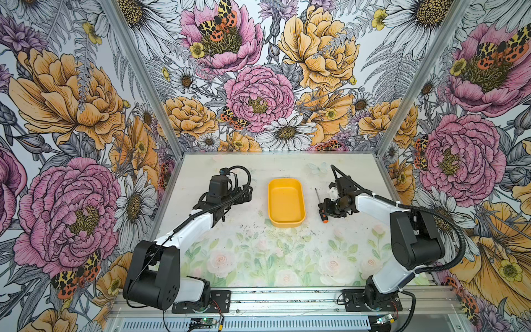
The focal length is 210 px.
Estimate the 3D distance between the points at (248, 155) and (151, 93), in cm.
56.3
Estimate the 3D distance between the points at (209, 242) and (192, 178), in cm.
38.2
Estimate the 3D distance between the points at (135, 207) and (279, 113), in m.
0.78
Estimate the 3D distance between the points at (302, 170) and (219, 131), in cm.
51.0
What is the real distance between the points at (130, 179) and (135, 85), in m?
0.40
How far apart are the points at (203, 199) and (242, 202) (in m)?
0.15
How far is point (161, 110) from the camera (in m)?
1.03
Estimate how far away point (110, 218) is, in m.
0.74
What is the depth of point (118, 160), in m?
0.78
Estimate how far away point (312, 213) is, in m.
0.99
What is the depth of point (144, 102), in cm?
93.9
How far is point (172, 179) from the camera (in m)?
1.18
